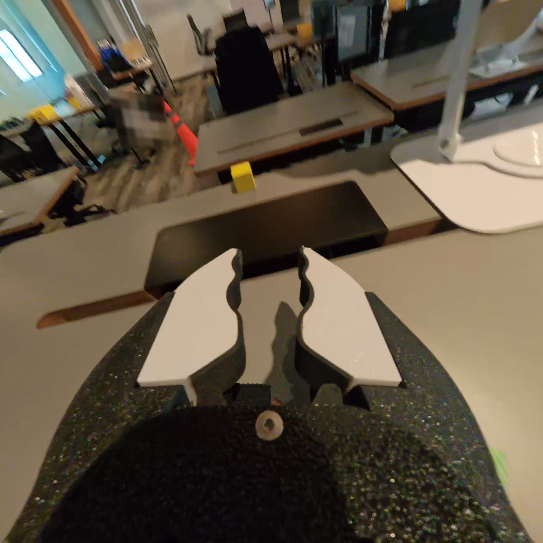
Compute the depth difference, the spot at <129, 76> minus the spot at <240, 370>. Give it in m. Round it. Tell me briefly.
Answer:
Around 3.93 meters, I think.
Need depth of the spot at <295, 34> from the camera. Give it in m. Round it. Tell me briefly.
Answer:
3.37 meters from the camera.
Which is closer: the spot at <281, 138>, the spot at <252, 262>? Tell me briefly.
Answer:
The spot at <252, 262> is closest.
I want to know how far the spot at <423, 389> is from the camera. Give it in m. Round it. Tell me briefly.
Answer:
Estimated at 0.06 meters.
What's the camera's distance to the spot at <290, 179>? Give it in m. Round it. Tell me briefly.
Answer:
Around 0.30 meters.
Any idea how far the spot at <423, 389> is from the spot at <295, 34>? Give it in m. Round it. Tell me briefly.
Answer:
approx 4.85 meters
